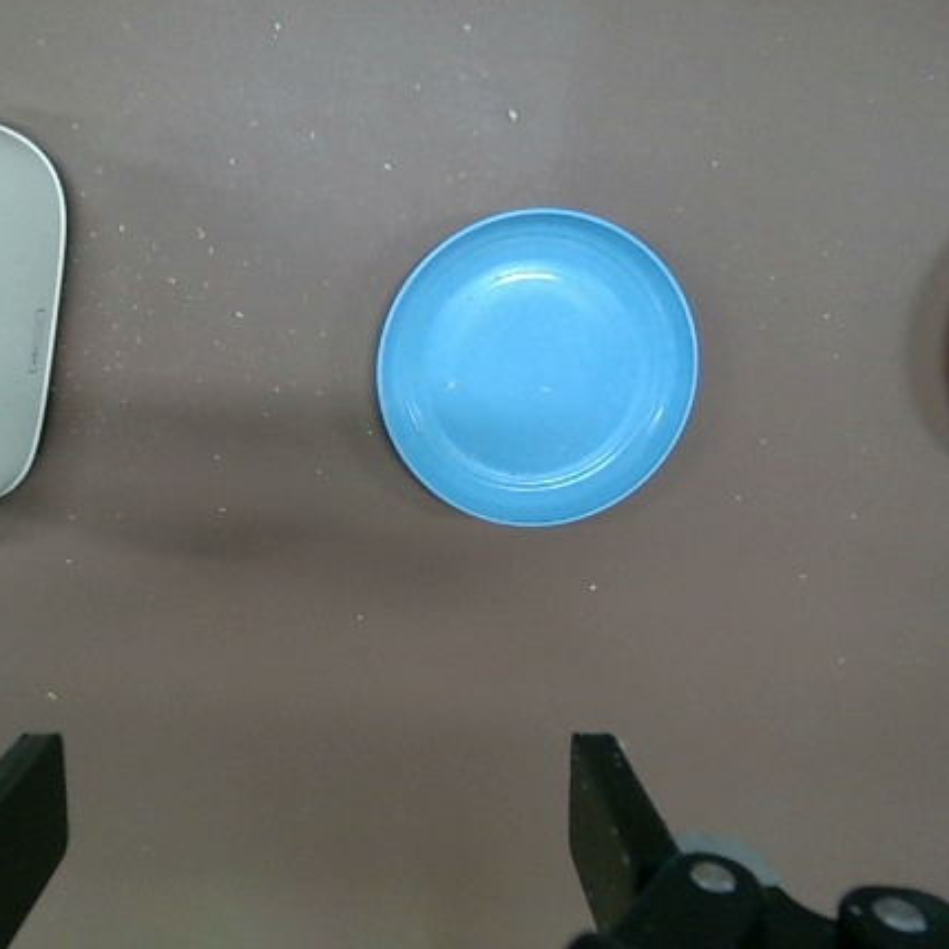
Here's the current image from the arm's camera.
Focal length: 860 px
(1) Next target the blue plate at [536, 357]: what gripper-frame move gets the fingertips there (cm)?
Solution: 11.2 centimetres to the right; 7.3 centimetres up; 38.6 centimetres forward
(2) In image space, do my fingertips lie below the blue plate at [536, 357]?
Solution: yes
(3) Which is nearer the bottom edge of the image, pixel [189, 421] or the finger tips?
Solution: the finger tips
